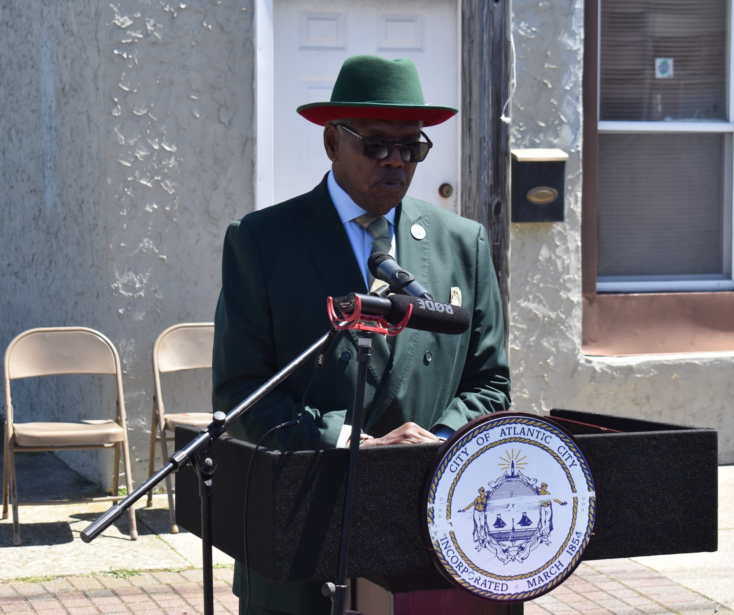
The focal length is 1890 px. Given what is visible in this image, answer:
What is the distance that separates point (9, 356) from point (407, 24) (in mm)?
3117

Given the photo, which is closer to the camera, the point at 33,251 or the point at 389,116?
the point at 389,116

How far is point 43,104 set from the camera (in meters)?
13.3

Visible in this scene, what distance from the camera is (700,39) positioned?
1274 cm

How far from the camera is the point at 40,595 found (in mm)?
8317

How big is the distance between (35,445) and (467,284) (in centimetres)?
517

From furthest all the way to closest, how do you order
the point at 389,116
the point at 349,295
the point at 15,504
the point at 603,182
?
the point at 603,182 > the point at 15,504 > the point at 389,116 > the point at 349,295

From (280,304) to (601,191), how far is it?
26.4 ft

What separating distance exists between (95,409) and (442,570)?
830 centimetres

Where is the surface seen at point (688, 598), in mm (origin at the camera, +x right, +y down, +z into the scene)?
(1429, 1292, 8396)

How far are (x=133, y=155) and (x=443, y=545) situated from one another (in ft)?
24.9

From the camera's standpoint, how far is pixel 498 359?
5.05m

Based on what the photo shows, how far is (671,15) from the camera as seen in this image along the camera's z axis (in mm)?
12601

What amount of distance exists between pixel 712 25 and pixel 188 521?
9.19 m

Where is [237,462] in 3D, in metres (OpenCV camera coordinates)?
(-0.26, 0.32, 3.83)

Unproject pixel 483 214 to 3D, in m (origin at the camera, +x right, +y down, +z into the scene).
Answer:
(0.56, -0.45, 9.17)

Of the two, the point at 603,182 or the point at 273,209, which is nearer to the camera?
the point at 273,209

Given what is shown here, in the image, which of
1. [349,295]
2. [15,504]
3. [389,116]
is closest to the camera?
[349,295]

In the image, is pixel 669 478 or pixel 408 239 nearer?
pixel 669 478

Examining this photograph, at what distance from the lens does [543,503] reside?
12.0 feet

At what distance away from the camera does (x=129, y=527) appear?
9981 millimetres

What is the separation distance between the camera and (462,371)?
16.6ft

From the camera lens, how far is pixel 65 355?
10.8 metres
